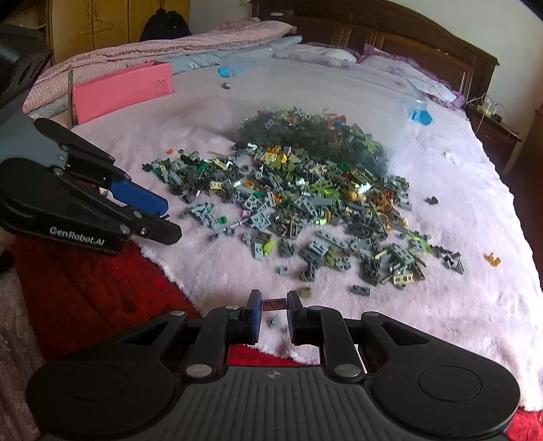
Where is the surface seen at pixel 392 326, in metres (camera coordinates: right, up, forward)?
(0.041, -0.032, 0.078)

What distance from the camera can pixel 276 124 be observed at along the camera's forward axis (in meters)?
0.339

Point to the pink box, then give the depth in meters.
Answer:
(122, 90), 0.488 meters

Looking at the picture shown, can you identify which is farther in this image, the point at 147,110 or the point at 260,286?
the point at 147,110

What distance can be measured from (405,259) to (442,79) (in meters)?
1.889

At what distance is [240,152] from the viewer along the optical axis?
0.340 m

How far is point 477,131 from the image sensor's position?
115.9 cm

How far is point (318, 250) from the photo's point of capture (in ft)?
0.781

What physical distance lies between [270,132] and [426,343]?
0.347m

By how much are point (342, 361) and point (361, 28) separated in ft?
7.272

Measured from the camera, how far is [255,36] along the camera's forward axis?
1.287 metres

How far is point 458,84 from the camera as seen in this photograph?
47.69 inches

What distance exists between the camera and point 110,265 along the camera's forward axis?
0.199 m

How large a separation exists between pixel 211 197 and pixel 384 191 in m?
0.221

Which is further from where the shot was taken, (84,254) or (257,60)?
(257,60)

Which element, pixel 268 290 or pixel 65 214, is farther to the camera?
pixel 268 290

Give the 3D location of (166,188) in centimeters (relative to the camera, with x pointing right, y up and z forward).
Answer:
(-13.4, 5.9, 29.0)

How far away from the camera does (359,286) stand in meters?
0.212
